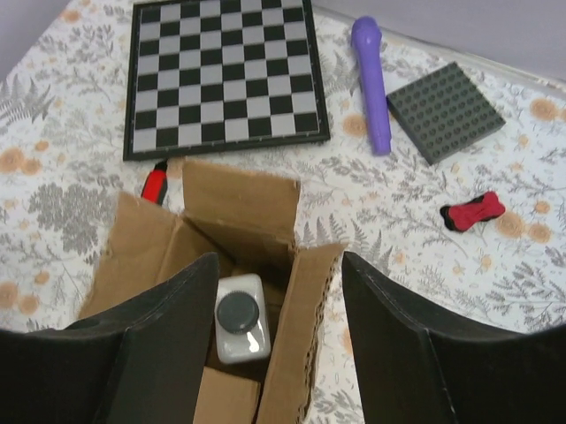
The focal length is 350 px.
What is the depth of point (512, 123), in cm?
52.8
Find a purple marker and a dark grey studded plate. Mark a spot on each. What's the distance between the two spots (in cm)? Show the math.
Purple marker: pixel (366, 34), depth: about 54.0 cm
Dark grey studded plate: pixel (443, 112), depth: about 51.5 cm
Offset across the image: about 16.9 cm
Depth offset = 54.0 - 51.5 = 2.5 cm
Straight-line distance = sqrt(offset across the image^2 + depth offset^2) = sqrt(16.9^2 + 2.5^2) = 17.1 cm
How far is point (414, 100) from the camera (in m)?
0.524
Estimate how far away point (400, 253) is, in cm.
47.9
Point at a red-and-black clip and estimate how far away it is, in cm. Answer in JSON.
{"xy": [154, 190], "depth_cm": 51.0}
